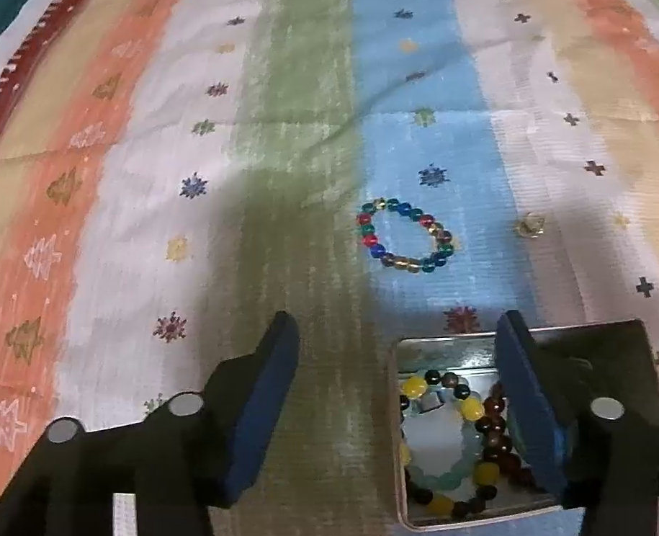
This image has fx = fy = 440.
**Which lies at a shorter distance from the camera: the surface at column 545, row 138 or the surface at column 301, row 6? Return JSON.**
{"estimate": "surface at column 545, row 138"}

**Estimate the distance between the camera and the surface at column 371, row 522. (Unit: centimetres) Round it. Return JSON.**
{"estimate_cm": 21}

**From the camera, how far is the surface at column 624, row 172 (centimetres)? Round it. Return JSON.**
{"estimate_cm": 31}

